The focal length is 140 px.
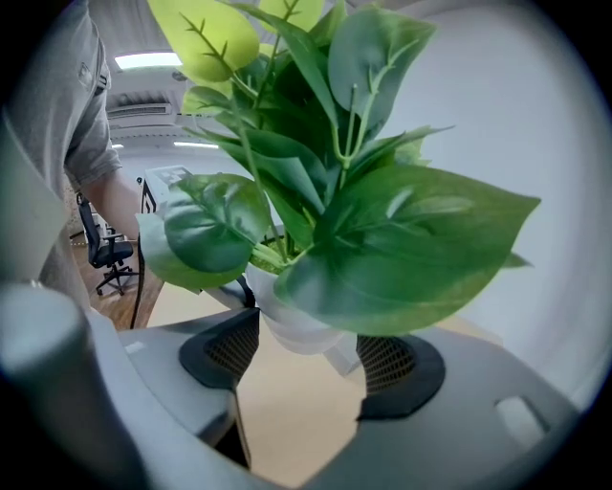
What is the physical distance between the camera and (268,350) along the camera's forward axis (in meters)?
0.276

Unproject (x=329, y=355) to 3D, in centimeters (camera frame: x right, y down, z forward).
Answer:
(4.9, 24.5, 26.1)

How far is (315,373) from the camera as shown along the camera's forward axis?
0.236 m

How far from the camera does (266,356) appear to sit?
260mm

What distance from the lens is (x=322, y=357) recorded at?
0.896 feet

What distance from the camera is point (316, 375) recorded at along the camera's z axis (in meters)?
0.232

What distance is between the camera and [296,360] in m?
0.262

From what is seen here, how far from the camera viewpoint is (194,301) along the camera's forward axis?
0.367m

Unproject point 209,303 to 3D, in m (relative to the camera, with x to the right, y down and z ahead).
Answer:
(-0.302, 0.194, 0.380)

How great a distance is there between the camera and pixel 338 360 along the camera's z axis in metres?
0.239

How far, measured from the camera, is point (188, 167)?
3.139 metres
